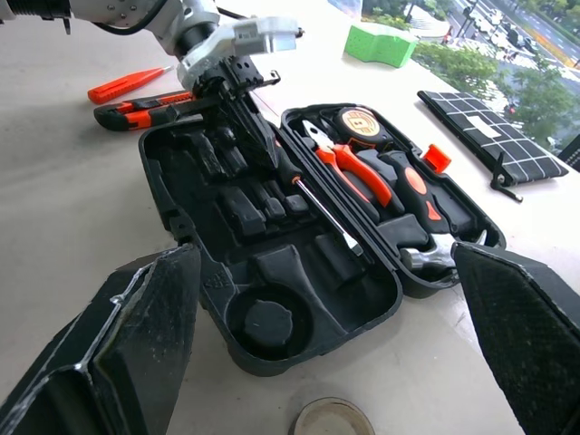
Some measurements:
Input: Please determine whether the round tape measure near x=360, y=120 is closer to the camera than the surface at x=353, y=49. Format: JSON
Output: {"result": true}
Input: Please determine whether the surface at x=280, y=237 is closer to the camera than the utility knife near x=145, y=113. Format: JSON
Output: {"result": true}
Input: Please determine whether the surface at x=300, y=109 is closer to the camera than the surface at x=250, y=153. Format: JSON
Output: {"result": false}
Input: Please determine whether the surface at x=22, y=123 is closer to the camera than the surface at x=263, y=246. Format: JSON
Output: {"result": false}
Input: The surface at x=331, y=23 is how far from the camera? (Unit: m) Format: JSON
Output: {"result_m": 0.696}
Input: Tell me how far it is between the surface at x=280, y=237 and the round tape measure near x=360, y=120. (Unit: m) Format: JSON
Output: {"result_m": 0.188}
